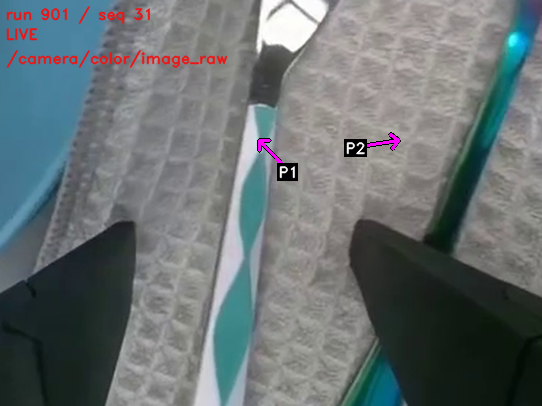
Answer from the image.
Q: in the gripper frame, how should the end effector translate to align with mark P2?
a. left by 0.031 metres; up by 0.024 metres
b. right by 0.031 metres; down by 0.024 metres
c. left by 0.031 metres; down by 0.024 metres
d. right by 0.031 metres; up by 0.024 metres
d.

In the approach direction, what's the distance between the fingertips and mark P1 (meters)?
0.006 metres.

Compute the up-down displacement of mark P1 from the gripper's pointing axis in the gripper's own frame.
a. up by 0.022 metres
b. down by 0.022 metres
a.

